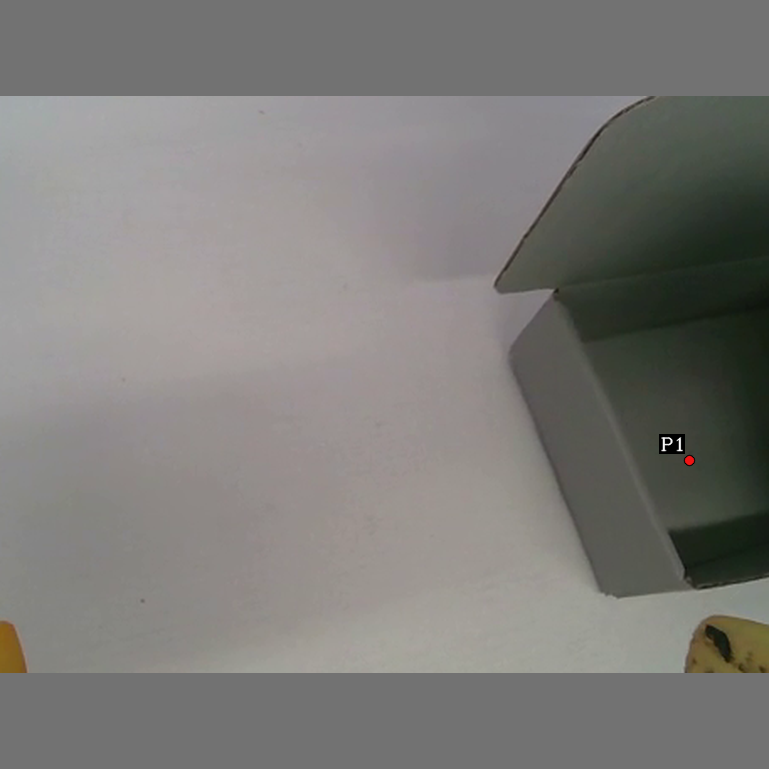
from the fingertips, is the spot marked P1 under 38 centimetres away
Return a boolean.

True

